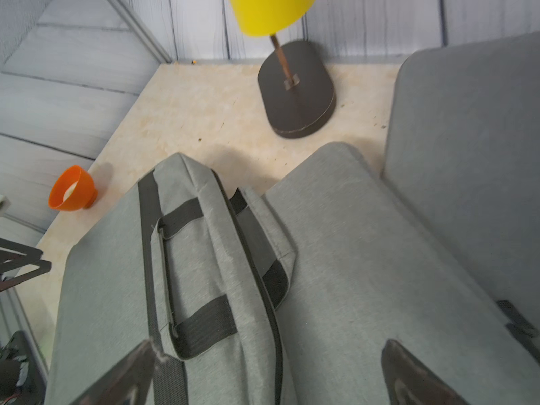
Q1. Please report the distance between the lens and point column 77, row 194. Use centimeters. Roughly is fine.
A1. approx. 51 cm

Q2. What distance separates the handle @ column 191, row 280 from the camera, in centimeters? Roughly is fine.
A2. approx. 24 cm

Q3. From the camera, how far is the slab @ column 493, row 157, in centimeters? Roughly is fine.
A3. approx. 22 cm

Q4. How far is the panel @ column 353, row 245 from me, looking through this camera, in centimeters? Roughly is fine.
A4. approx. 21 cm

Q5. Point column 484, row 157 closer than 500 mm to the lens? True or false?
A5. true

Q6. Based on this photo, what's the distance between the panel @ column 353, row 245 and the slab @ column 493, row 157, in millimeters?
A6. approx. 155 mm

